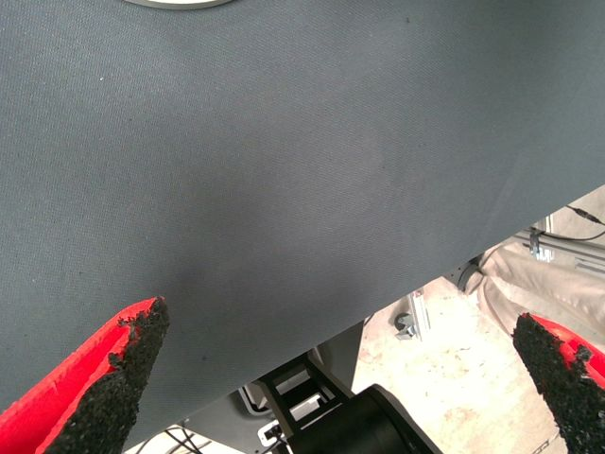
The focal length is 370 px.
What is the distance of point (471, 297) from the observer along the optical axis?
4.512 feet

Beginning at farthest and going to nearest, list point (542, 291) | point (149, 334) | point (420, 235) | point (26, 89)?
point (542, 291)
point (420, 235)
point (26, 89)
point (149, 334)

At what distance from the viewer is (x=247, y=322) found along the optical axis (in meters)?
0.188

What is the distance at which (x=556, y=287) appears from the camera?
3.919 feet

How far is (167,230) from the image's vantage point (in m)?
0.162

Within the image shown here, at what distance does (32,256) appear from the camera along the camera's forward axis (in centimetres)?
14.3

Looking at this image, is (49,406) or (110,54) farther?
(110,54)

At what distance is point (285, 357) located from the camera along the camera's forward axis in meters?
0.202

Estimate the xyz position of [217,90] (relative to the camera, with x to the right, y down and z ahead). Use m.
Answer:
(-0.039, -0.060, 0.156)

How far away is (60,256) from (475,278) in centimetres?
142.5

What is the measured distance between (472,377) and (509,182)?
1.620 metres

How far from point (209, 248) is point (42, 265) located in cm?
6.6

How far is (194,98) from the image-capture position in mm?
154

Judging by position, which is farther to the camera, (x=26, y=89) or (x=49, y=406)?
(x=26, y=89)

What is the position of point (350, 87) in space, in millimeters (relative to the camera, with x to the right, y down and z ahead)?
(20, -71, 181)

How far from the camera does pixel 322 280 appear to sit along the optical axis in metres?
0.201

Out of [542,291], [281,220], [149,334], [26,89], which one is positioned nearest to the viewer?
[149,334]

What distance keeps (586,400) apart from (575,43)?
0.256 meters

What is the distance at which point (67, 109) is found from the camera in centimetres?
13.6

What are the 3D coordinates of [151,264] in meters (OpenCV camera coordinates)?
(-0.070, 0.015, 0.162)

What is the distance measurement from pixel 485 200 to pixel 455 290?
4.258ft

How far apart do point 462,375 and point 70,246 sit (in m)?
1.719

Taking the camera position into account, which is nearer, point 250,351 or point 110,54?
point 110,54
